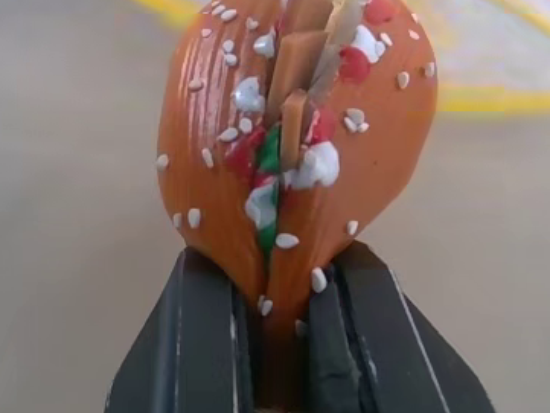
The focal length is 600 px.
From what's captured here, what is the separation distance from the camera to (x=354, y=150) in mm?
76

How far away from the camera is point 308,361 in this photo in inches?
2.65

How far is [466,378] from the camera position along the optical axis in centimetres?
6.6

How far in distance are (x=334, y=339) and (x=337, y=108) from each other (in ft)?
0.092

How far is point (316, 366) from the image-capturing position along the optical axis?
63mm

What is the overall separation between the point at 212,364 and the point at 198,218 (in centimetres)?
2.0

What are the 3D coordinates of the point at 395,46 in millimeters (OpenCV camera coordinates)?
(16, -22, 85)

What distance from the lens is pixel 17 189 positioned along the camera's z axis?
0.154 m

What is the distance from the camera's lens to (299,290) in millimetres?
71

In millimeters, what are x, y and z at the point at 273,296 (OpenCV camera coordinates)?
(0, 10, 71)

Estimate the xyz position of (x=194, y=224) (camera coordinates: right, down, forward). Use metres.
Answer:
(-0.010, 0.002, 0.075)

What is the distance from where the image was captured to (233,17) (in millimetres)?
85

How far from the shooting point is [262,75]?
79mm

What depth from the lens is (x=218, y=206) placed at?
0.242 feet

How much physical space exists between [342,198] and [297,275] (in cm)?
1.1
